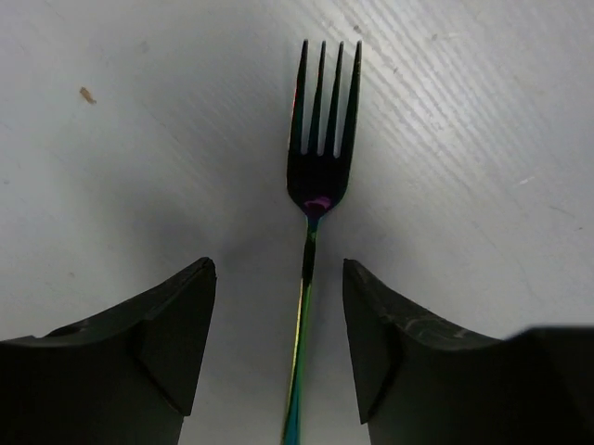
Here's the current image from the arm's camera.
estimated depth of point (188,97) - 0.134 meters
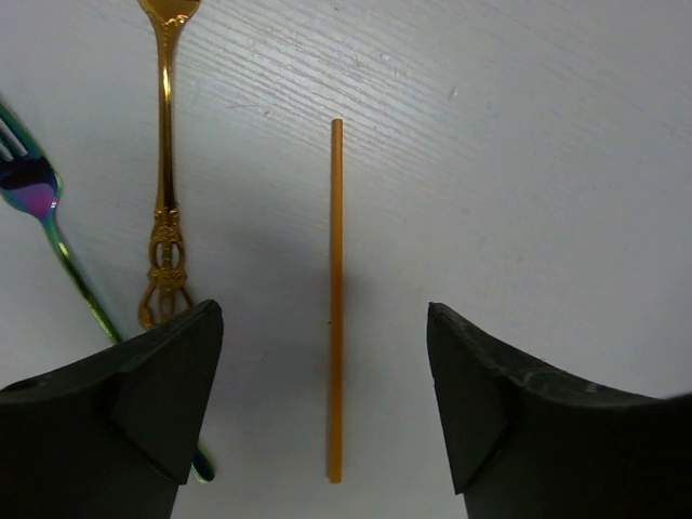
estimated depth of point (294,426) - 0.222 meters
